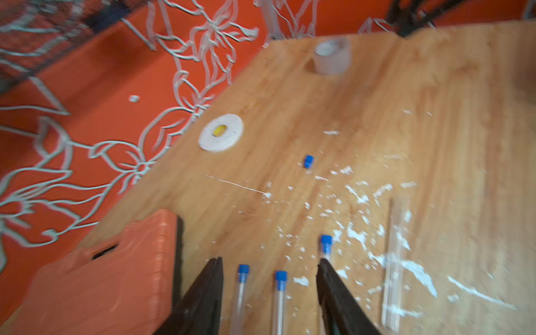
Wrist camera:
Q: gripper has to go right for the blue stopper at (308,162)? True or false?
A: True
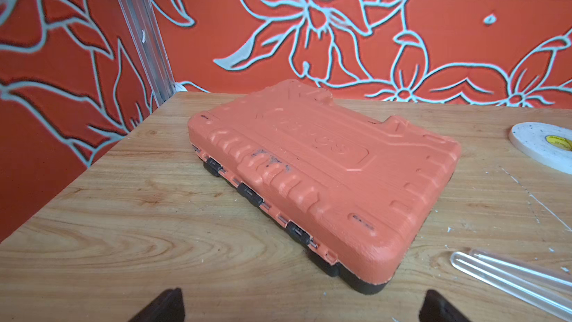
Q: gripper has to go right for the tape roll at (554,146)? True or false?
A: True
